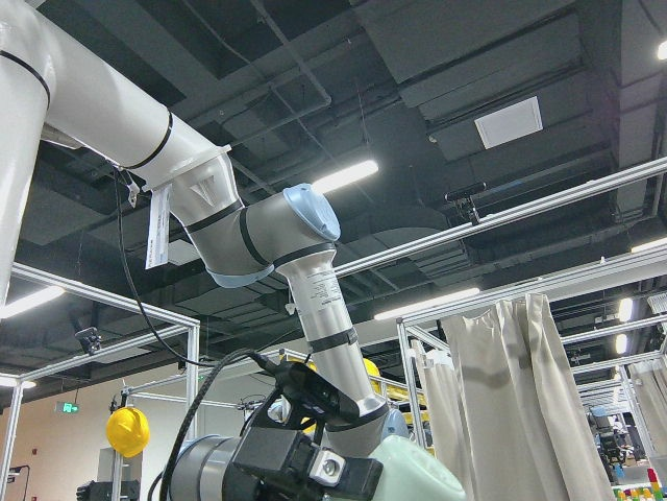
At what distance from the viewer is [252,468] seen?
348 mm

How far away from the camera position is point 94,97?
0.664 m

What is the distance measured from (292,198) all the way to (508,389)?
137.4 centimetres

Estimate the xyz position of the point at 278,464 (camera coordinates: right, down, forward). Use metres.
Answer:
(-0.038, 0.148, 0.331)

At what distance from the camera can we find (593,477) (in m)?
1.543

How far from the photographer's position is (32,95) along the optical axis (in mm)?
571

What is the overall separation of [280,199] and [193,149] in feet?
0.548

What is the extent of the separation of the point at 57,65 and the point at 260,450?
55.2cm

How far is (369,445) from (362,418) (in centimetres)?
4.6

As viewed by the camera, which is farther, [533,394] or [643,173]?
[533,394]

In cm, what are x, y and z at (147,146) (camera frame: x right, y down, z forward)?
(-28.9, -15.8, 74.4)

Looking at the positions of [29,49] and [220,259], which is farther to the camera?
[220,259]

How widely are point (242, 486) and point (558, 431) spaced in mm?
1527

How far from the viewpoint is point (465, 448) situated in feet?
7.182

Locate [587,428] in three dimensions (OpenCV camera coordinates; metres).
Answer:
(0.862, 0.613, 1.643)

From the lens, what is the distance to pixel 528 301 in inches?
72.43

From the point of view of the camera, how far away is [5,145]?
0.522m

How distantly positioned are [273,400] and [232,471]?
0.221 ft

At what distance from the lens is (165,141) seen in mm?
761

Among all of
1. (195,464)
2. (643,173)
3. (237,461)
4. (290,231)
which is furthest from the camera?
(643,173)

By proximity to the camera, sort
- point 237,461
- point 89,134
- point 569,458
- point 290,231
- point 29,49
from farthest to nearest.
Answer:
point 569,458 → point 290,231 → point 89,134 → point 29,49 → point 237,461

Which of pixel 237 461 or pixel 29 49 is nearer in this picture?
pixel 237 461

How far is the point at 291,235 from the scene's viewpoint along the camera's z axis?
2.694 ft
